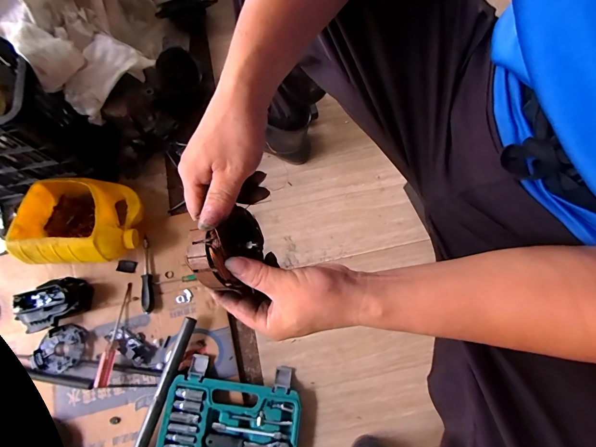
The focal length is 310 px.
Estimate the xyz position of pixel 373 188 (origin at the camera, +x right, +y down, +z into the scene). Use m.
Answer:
(0.179, -0.082, 0.744)

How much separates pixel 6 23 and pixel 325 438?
955 millimetres

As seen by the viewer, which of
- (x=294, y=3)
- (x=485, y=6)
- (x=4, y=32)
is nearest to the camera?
(x=294, y=3)

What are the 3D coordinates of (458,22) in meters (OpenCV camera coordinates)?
(0.178, -0.223, 0.349)

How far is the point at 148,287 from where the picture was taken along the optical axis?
0.655 m

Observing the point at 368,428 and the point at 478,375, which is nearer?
the point at 478,375

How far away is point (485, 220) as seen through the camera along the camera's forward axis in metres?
0.342

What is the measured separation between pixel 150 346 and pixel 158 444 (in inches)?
6.85

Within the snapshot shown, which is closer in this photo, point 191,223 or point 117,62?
point 117,62

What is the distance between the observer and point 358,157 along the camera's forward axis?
0.767m

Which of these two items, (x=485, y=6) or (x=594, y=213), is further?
(x=485, y=6)

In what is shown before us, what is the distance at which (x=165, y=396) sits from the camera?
598mm

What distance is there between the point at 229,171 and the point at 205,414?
0.539m

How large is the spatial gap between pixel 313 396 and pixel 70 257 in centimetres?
55.6

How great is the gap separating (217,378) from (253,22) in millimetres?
606

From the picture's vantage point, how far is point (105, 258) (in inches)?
25.03

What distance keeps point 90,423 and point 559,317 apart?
2.586ft

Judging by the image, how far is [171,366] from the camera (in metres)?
0.609

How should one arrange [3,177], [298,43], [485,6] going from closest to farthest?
[298,43] < [485,6] < [3,177]

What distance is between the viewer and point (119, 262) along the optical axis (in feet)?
2.262

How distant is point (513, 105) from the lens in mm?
295

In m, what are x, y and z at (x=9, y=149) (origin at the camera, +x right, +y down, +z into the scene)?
(-0.516, -0.132, 0.562)

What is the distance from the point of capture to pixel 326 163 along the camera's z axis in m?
0.765
